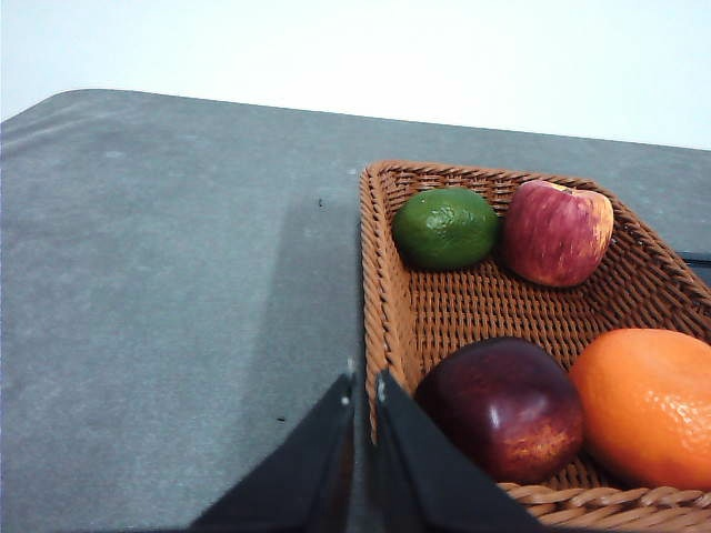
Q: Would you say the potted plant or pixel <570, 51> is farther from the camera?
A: Potted plant not found.
Q: Point to the grey table, then give the depth in centimeters.
A: <157, 279>, 34.4 cm
Q: The red-yellow apple — depth? (in centimeters)
A: 32.9
Q: The orange: more than 40 cm from the lens or not?
A: No.
Q: what is distance between pixel <254, 448> and the dark red plum-like fruit located at <502, 405>
(in centimeters)
A: 12.1
